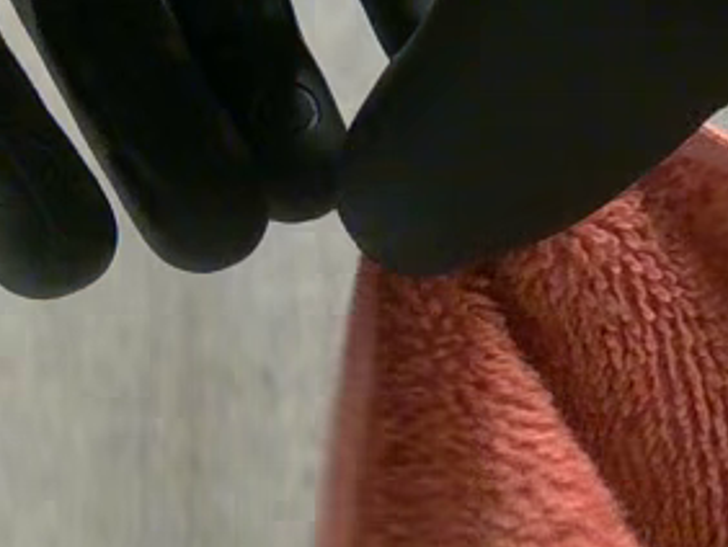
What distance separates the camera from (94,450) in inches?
26.66

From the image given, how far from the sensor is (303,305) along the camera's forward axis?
0.748 meters

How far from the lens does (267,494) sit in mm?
712

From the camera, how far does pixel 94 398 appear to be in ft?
2.242

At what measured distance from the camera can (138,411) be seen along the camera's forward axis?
0.692 m

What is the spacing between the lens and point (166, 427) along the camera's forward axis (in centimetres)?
69.7

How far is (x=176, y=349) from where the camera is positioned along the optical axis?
709 millimetres

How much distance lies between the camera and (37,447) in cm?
66.5
